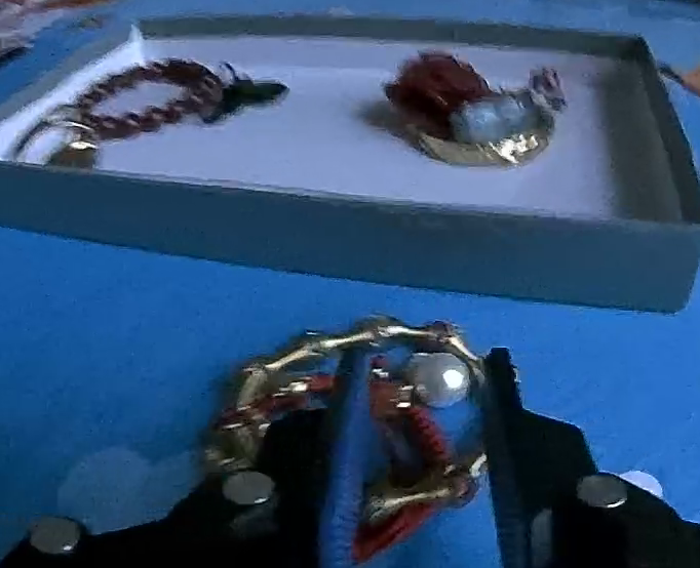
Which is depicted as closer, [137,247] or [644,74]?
[137,247]

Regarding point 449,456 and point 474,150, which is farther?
point 474,150

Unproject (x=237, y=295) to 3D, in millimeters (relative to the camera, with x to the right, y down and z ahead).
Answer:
(-36, 4, 200)

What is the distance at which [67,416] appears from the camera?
16.4 centimetres

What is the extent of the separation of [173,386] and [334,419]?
0.089 metres

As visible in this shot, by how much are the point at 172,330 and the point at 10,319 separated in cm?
6.4

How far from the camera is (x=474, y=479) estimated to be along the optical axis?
0.136 metres

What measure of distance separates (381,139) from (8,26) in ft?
1.459

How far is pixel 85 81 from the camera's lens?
32.0 centimetres

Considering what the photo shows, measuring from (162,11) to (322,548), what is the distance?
49.7 centimetres

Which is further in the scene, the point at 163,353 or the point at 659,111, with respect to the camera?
the point at 659,111

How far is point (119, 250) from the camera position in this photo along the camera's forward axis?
8.77 inches

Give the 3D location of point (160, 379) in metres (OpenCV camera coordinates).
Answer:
(-0.054, 0.028, 0.175)

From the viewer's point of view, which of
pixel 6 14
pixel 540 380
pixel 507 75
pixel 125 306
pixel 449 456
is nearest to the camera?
pixel 449 456

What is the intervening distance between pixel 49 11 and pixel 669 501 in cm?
61.2

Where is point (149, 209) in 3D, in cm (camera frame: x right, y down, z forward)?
(-6.8, -2.4, 20.6)

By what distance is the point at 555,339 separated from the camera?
175mm

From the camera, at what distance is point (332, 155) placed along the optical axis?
0.857 ft

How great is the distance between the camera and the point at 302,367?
0.552 ft

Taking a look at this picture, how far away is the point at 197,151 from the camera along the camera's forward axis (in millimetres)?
274

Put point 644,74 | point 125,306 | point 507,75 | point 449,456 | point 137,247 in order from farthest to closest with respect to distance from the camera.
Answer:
point 507,75 > point 644,74 > point 137,247 > point 125,306 > point 449,456

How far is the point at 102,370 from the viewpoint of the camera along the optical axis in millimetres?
178

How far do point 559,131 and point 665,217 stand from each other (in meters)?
0.083
